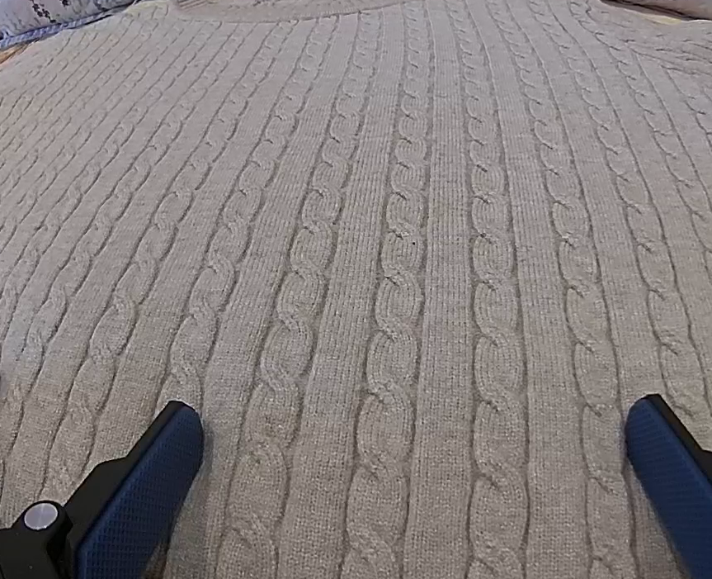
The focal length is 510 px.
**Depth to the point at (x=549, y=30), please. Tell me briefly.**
26.1 cm.

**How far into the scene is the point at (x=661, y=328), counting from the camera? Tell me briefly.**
Around 11.9 cm.

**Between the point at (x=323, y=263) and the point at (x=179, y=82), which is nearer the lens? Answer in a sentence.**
The point at (x=323, y=263) is in front.

